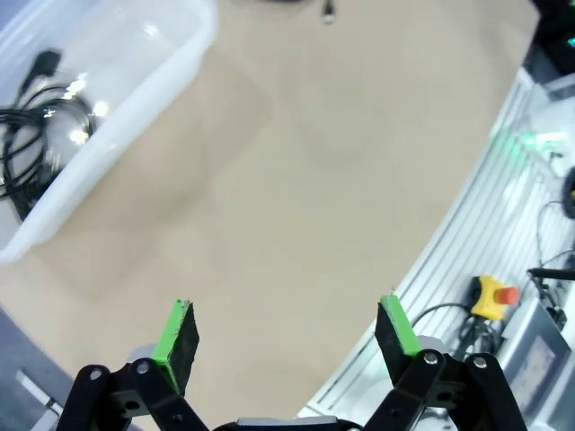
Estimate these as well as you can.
1. If I'm looking through this camera, how far away is the spot at pixel (278, 312) (cm)?
About 38.5 cm.
2. If I'm looking through this camera, how far away is the spot at pixel (306, 285) (cm)?
About 39.3 cm.
3. Which object lies further away from the lens, the spot at pixel (406, 353) or the spot at pixel (405, 282)?
The spot at pixel (405, 282).
4. Who is nearer to the camera, the spot at pixel (481, 349) or the spot at pixel (113, 225)?
The spot at pixel (113, 225).
5. dist the spot at pixel (556, 239) to the spot at pixel (278, 312) (cm)?
About 83.3 cm.
6. Along the viewing direction, how far away is the spot at pixel (556, 239) (cm)?
About 69.3 cm.
7. Now find how far the spot at pixel (113, 225) is from the spot at pixel (481, 349). I need it in cm.
About 75.5 cm.
